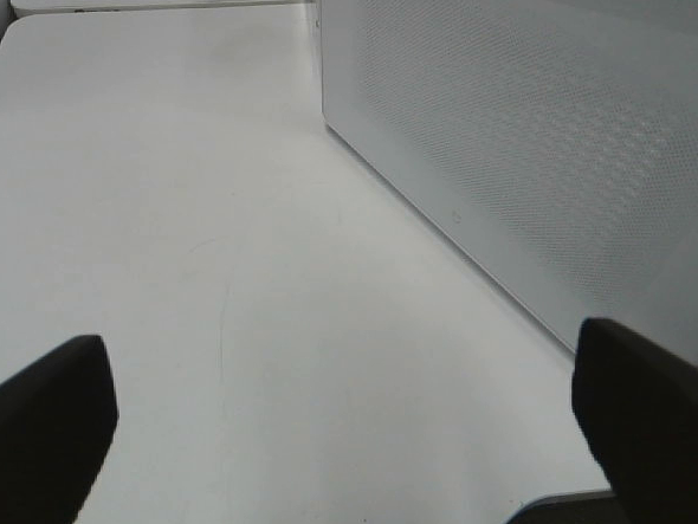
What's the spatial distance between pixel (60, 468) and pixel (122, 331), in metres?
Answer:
0.328 metres
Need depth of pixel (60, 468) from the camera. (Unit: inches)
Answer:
4.0 inches
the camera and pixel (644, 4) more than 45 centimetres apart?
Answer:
no
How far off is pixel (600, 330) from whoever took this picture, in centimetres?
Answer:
11.2 centimetres
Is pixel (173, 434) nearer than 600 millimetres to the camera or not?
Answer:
yes
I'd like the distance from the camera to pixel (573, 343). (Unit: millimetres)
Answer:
393 millimetres
